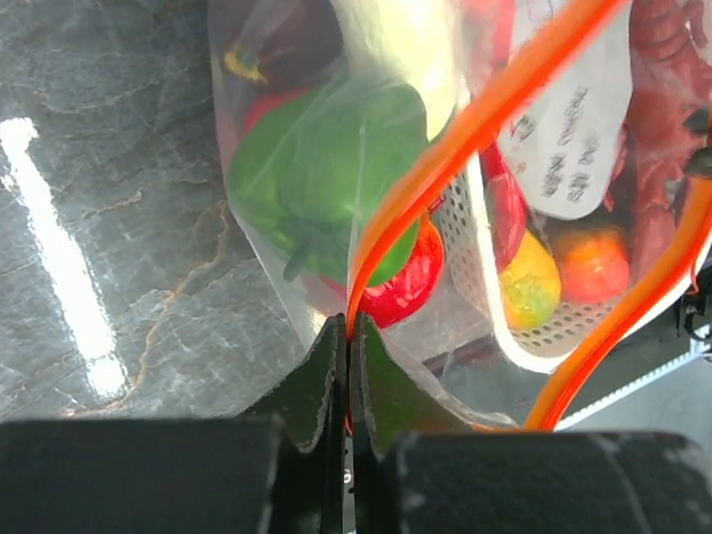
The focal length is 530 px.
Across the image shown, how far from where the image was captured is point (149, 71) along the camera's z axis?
296 mm

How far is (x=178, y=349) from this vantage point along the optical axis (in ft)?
1.145

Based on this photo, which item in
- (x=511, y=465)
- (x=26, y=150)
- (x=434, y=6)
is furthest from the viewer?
(x=26, y=150)

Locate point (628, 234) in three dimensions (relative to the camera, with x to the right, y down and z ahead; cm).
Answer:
(20.4, -2.4, 39.1)

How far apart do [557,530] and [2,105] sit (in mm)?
325

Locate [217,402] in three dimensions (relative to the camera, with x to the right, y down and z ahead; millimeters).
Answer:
(-98, 96, 372)

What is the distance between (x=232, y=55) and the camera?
310 mm

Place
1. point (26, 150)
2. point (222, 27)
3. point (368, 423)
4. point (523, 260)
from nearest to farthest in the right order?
point (368, 423) < point (26, 150) < point (222, 27) < point (523, 260)

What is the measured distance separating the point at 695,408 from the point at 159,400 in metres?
0.667

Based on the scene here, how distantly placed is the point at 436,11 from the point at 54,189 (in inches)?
8.85

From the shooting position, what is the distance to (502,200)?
12.69 inches

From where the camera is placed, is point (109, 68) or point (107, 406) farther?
point (107, 406)

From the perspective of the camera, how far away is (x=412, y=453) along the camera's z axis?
34 millimetres

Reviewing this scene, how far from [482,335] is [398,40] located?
0.305 metres

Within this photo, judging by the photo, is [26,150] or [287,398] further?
[26,150]

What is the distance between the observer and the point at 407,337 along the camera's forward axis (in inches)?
17.01

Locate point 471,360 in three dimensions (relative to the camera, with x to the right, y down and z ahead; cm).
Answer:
(10.4, 8.4, 47.2)

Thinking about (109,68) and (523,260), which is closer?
(109,68)

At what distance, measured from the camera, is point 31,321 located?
11.99 inches

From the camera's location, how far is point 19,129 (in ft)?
0.905

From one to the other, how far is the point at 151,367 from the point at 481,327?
0.273 meters

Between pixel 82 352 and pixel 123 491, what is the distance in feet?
1.089

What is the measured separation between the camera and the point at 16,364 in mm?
307
